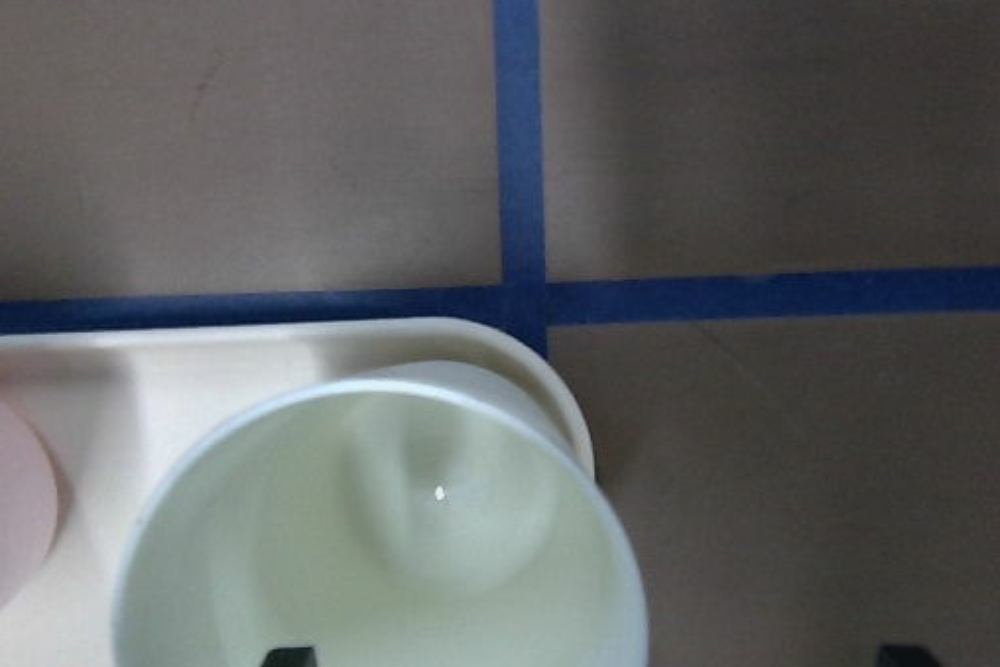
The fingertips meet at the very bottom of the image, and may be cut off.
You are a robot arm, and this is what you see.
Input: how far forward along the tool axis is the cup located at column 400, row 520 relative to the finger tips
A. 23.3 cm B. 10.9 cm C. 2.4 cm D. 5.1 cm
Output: D
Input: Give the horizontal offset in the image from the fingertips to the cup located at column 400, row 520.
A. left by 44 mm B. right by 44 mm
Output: A
